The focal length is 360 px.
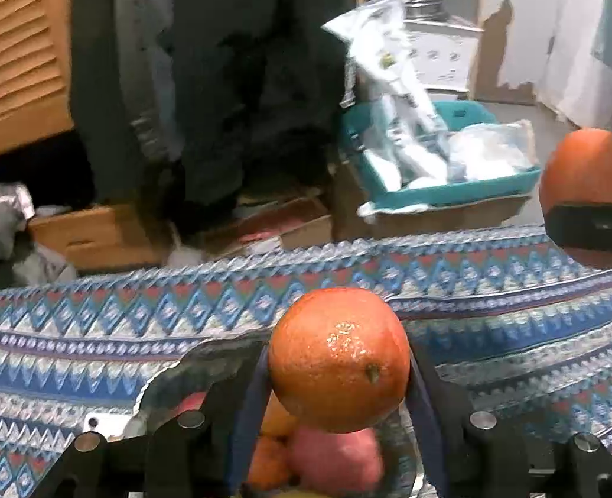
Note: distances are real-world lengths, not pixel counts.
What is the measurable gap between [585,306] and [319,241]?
0.542m

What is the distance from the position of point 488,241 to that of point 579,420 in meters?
0.248

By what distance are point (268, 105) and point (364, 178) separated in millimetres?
214

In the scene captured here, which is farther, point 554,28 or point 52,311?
point 554,28

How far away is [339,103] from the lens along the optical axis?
1.932 feet

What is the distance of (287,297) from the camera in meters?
0.389

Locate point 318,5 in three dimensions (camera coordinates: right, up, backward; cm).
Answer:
(1.2, 38.5, -47.9)

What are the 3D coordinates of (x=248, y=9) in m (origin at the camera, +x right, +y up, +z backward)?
(-0.085, 0.326, -0.414)

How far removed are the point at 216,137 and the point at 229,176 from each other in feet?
0.252

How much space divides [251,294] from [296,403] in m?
0.297

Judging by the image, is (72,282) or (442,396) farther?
(72,282)

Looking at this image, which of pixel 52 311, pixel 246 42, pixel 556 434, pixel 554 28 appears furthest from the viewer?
pixel 554 28

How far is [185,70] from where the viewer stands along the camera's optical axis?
0.435 metres

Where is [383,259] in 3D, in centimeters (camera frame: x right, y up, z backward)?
(8.4, -1.1, -39.2)

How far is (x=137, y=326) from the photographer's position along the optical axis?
365 millimetres

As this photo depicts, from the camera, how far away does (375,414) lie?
0.309 ft

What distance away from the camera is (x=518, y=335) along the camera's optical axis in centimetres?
34.7

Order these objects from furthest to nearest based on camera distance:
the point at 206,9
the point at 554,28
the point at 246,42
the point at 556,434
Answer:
the point at 554,28 > the point at 246,42 > the point at 206,9 > the point at 556,434

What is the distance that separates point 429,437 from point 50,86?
0.740m

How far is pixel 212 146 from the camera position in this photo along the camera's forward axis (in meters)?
0.517

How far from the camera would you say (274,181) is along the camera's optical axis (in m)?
0.889

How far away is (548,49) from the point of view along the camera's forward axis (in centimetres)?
139.0

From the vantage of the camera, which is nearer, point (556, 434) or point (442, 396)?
point (442, 396)
